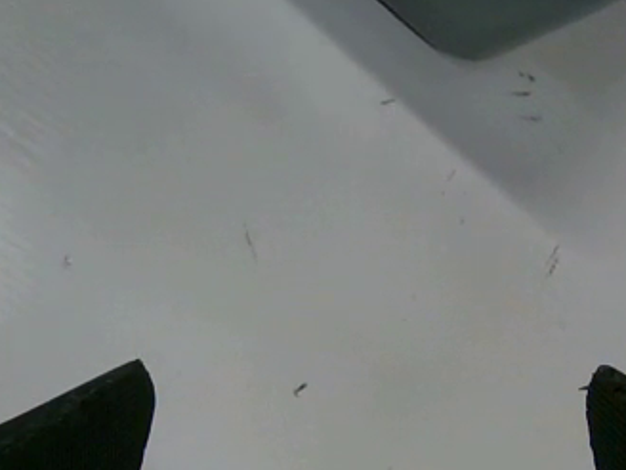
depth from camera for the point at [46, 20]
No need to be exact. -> Looks like 31 centimetres.
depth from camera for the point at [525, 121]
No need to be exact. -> Looks like 39 centimetres.
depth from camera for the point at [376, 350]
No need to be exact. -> Looks like 33 centimetres.
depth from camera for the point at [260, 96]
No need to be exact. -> Looks like 34 centimetres.
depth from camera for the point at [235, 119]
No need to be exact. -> Looks like 33 centimetres.
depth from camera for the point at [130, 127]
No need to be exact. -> Looks like 31 centimetres.
